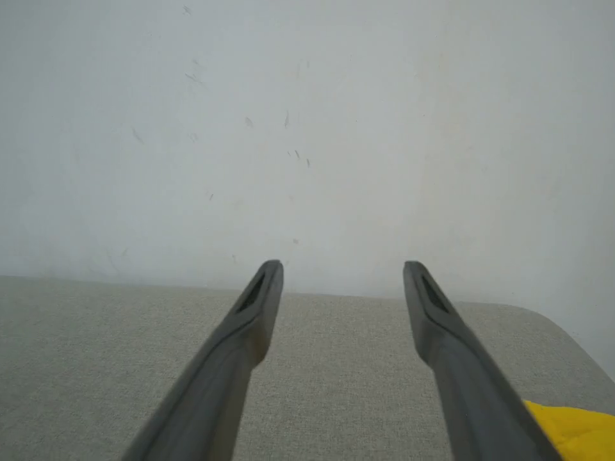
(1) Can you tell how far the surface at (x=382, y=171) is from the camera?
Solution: 51.4 cm.
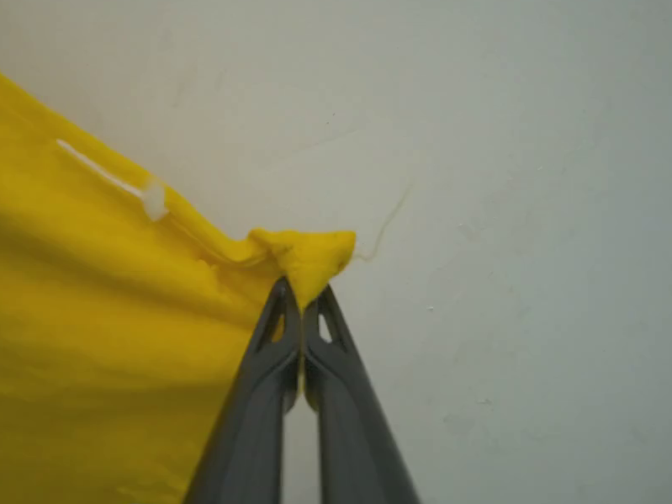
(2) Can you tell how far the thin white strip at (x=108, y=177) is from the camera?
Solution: 21.7 cm.
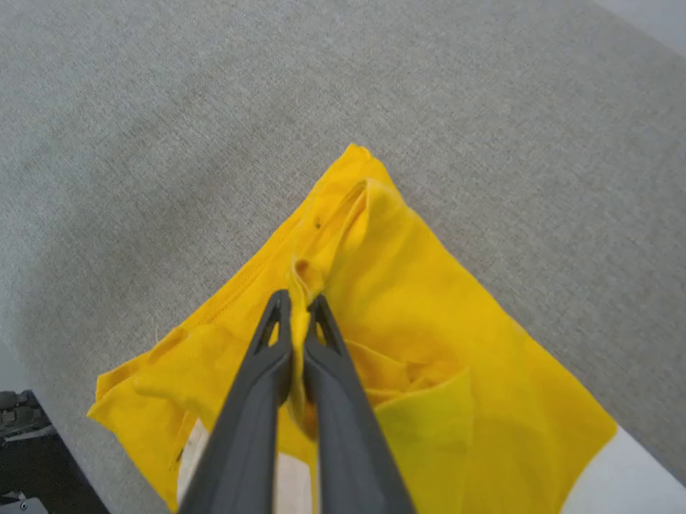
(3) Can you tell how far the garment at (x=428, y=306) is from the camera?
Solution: 15.9 cm.
